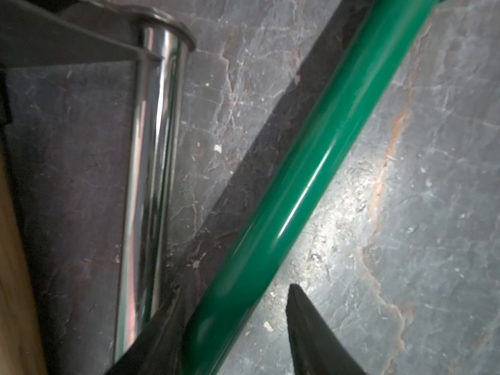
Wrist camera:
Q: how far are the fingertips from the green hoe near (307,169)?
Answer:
I'd put it at 2.5 in.
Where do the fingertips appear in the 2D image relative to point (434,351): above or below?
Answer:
In the 2D image, the fingertips are above point (434,351).
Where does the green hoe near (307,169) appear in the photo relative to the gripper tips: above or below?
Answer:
The green hoe near (307,169) appears above the gripper tips in the photo.
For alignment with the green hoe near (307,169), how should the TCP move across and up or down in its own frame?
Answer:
The gripper should go 1.1 in to the right and 2.1 in up.
